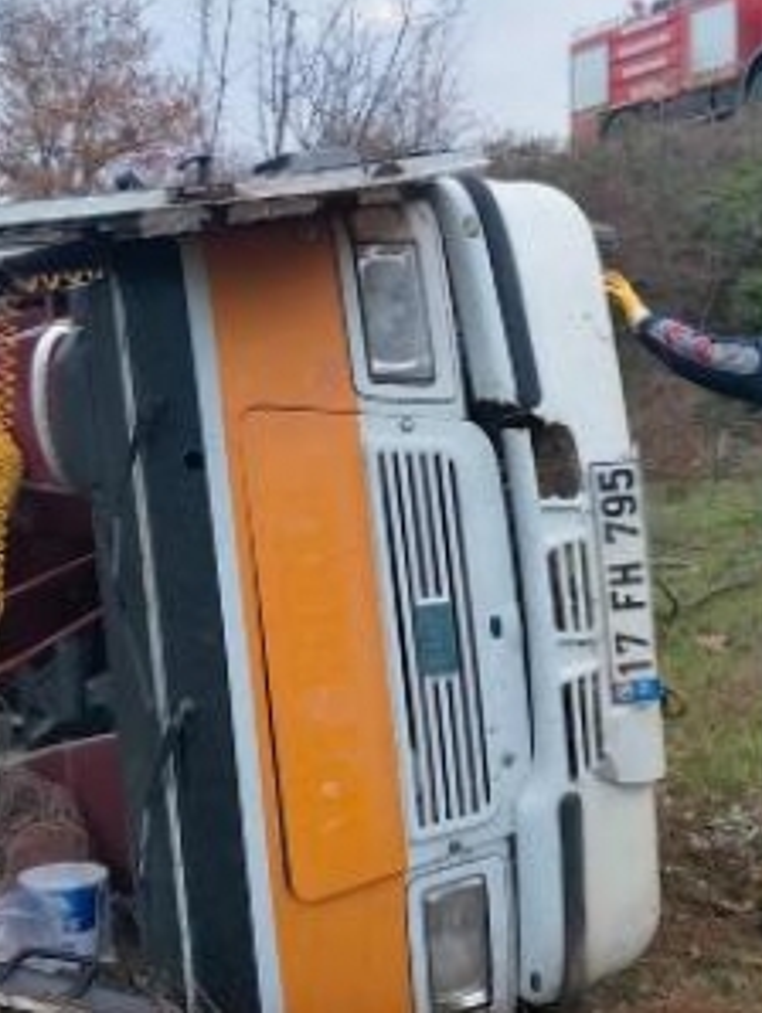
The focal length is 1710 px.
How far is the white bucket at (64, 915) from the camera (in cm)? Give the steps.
Endpoints: (82, 861), (82, 956)
Physical size ≈ 20.1 cm
Apparent size = 956 - 861 = 95 px
Distance from the camera = focal length × physical size / apparent size = 1710 × 20.1 / 95 = 361.8 cm
